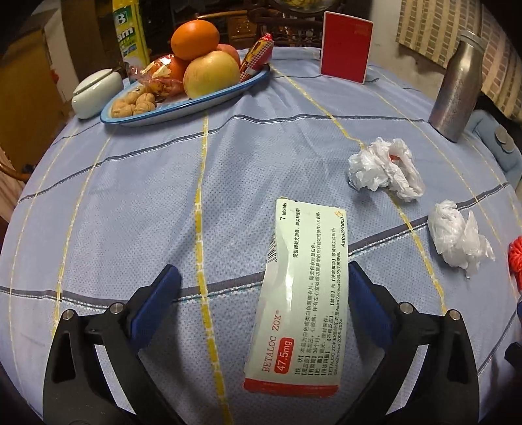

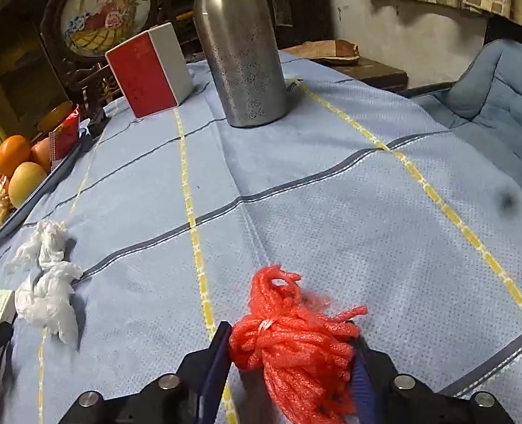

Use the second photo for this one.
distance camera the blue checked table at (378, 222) I'd estimate 15.9 centimetres.
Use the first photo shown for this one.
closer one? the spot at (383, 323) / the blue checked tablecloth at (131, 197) The spot at (383, 323) is the nearer one.
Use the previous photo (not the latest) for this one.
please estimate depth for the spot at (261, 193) 14.9 centimetres or so.
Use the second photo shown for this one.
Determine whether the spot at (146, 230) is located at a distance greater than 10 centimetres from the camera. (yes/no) Yes
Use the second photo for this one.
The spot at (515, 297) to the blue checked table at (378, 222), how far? The distance is about 9.4 centimetres.
